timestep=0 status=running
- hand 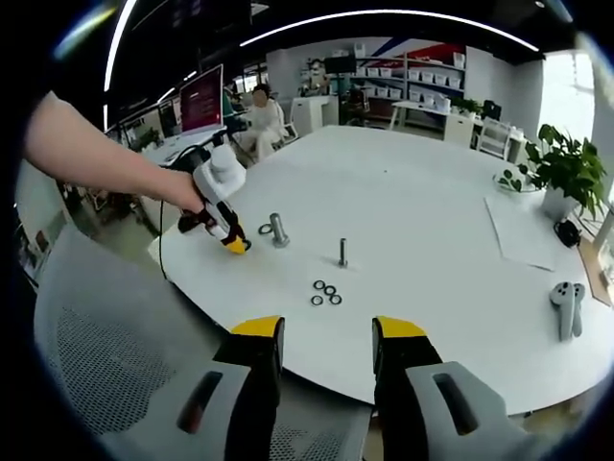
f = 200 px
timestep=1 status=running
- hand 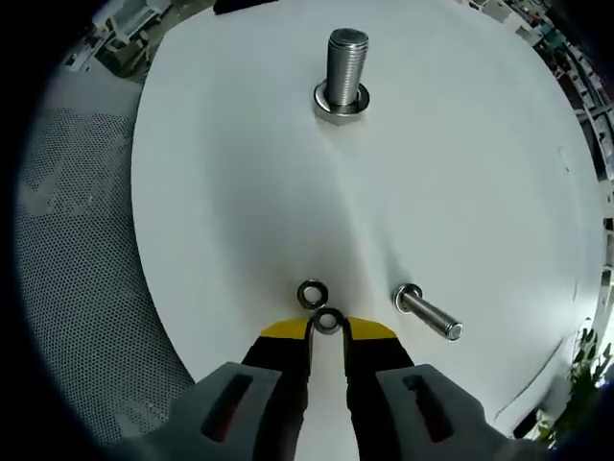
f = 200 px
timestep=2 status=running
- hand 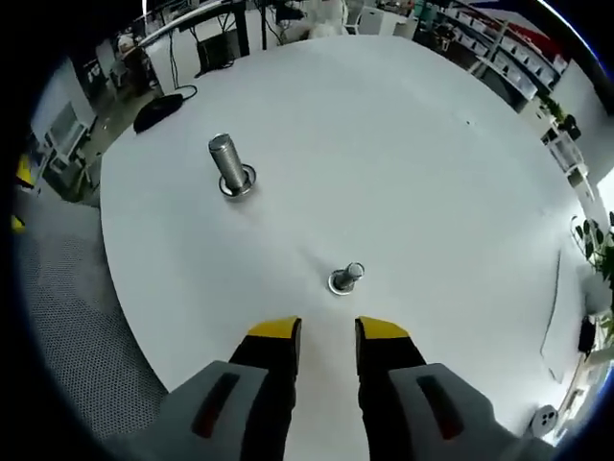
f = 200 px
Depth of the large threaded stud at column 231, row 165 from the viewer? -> About 144 millimetres.
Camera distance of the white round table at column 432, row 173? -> It's about 211 millimetres away.
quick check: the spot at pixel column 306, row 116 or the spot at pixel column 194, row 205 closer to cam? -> It's the spot at pixel column 194, row 205.
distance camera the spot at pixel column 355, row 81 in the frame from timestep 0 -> Estimated at 4382 millimetres.
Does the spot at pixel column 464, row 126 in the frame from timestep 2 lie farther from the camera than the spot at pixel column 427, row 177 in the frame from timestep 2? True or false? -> True
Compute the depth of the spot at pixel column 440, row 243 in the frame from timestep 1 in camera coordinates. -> It's roughly 128 millimetres from the lens.
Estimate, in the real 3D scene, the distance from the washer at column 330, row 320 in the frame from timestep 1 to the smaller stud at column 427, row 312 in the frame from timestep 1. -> Looks like 62 millimetres.
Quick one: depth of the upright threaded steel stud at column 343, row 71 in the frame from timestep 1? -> Depth: 85 millimetres.
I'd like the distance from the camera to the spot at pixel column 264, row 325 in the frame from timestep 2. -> That's 92 millimetres.
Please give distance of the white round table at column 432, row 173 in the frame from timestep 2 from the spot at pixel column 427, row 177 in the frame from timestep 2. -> Approximately 12 millimetres.
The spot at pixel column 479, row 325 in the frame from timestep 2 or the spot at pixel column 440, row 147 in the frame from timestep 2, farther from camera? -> My answer is the spot at pixel column 440, row 147 in the frame from timestep 2.
